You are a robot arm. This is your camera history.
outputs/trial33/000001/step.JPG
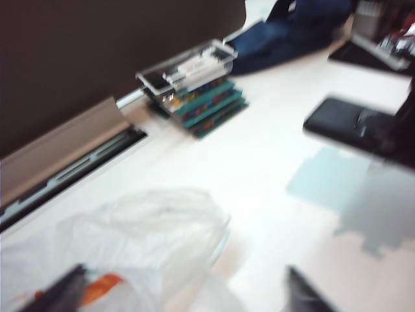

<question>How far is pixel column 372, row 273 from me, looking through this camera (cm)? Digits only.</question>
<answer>30.0</answer>
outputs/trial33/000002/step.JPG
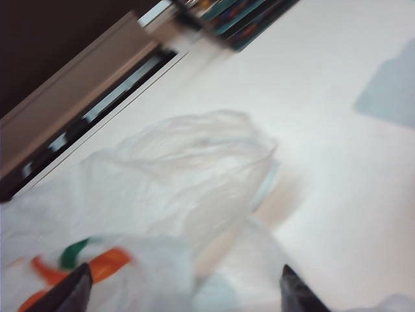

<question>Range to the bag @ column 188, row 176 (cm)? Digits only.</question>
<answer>29.4</answer>
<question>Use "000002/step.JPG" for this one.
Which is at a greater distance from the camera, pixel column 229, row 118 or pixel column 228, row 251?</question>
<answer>pixel column 229, row 118</answer>
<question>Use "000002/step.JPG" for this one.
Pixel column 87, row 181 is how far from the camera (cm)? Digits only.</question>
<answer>36.2</answer>
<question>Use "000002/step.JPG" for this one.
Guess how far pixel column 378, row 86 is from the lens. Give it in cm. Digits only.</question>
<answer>28.5</answer>
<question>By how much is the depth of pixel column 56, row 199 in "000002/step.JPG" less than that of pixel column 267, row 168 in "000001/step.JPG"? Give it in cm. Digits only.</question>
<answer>6.0</answer>
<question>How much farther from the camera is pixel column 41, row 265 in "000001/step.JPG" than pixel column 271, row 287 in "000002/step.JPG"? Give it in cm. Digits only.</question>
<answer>17.1</answer>
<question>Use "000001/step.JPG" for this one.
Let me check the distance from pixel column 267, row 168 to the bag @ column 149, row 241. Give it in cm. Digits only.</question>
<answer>19.4</answer>
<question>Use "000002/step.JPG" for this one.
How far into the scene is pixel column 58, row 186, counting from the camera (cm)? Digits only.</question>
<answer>38.8</answer>
